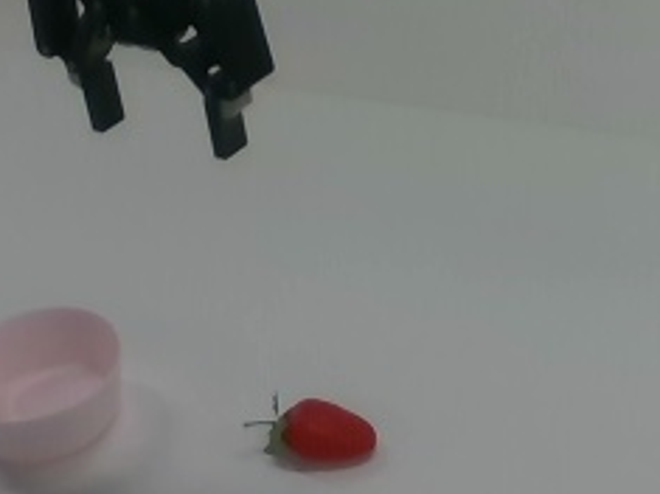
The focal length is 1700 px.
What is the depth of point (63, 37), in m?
0.96
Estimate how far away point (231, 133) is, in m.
0.90
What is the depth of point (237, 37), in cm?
86.8
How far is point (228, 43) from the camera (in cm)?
86.4
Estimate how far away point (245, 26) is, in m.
0.87
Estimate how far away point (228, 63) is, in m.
0.87
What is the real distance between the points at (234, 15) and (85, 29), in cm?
9.7
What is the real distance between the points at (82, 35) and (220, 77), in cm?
8.8
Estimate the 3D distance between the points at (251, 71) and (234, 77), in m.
0.01
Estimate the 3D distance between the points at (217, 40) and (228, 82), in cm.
2.3
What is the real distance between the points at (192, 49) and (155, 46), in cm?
1.9
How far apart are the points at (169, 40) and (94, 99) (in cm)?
9.3
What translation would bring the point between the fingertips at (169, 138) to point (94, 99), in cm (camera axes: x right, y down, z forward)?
-4.3, -2.2, 0.9
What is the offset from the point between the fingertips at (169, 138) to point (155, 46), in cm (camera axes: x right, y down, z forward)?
-0.2, -4.7, -5.7
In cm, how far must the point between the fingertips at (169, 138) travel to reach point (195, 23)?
7.4
